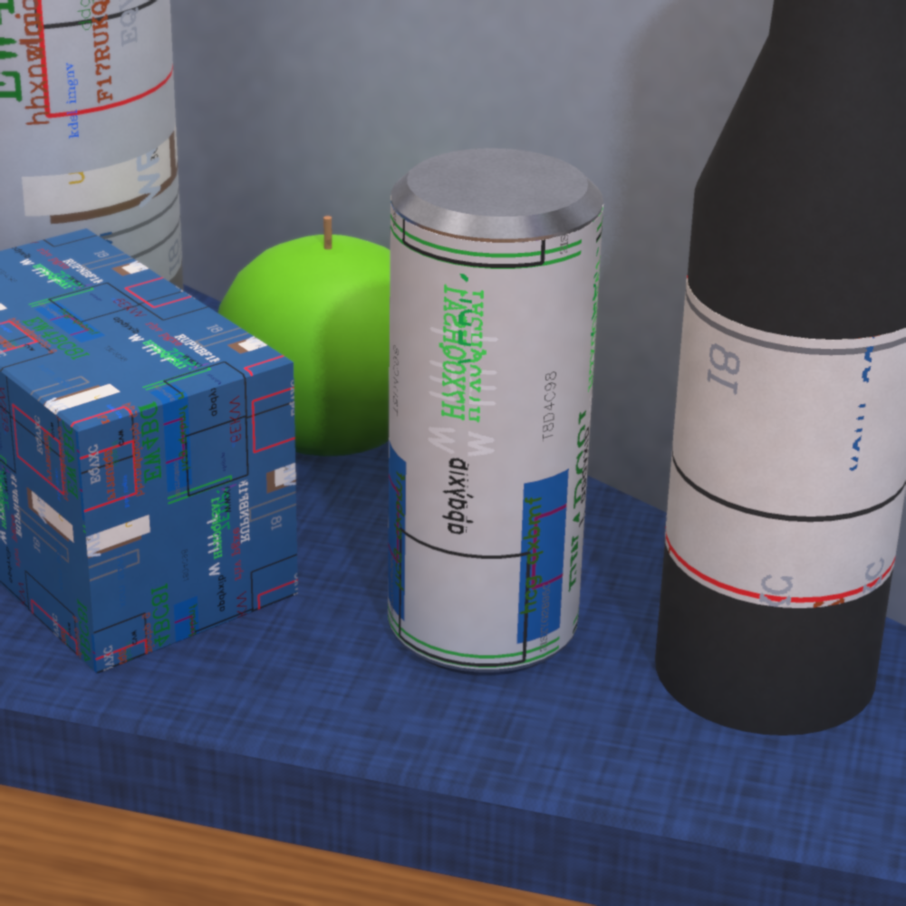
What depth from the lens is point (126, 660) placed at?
558 mm

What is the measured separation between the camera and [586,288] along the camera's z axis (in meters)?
0.509

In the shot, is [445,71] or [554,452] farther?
[445,71]

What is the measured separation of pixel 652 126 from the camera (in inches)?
22.98

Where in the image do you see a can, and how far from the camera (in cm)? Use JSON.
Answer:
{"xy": [489, 405], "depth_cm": 51.2}

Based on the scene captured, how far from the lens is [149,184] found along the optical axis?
0.653 m

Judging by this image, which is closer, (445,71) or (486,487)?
(486,487)

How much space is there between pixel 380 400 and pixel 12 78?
0.146 metres

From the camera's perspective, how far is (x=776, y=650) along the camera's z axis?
524 millimetres

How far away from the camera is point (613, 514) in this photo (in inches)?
24.89

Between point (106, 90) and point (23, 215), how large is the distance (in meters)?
0.047

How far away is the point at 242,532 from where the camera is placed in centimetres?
56.5

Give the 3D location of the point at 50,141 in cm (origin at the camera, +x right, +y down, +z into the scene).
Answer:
(-12.2, -9.4, 62.4)

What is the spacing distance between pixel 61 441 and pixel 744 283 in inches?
7.01

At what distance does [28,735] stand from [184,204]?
10.48 inches

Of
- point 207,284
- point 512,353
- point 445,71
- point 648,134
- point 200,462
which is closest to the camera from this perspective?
point 512,353

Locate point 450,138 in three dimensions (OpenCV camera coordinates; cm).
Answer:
(-0.1, -9.8, 64.3)

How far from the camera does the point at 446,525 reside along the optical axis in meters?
0.531
